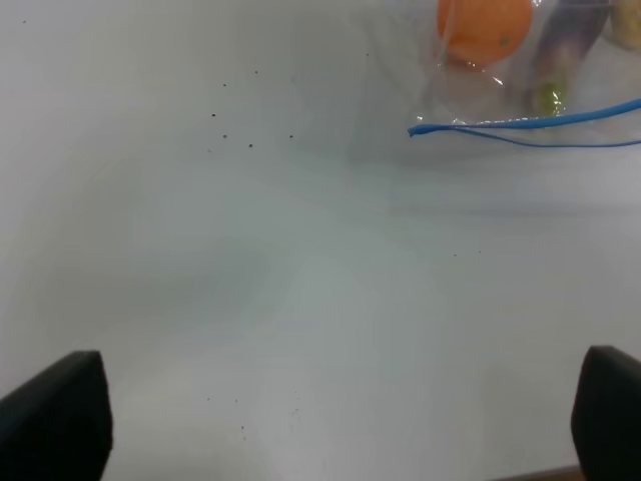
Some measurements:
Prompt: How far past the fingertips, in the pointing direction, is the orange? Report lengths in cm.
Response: 29.9 cm.

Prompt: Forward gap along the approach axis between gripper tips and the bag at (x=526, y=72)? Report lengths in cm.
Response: 30.6 cm.

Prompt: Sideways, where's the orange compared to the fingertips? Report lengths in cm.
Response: Right by 9.5 cm.

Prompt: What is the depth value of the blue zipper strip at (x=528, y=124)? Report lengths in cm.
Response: 38.0 cm.

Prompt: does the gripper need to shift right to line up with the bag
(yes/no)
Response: Yes.

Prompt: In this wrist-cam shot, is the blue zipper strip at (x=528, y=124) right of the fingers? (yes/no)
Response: Yes.

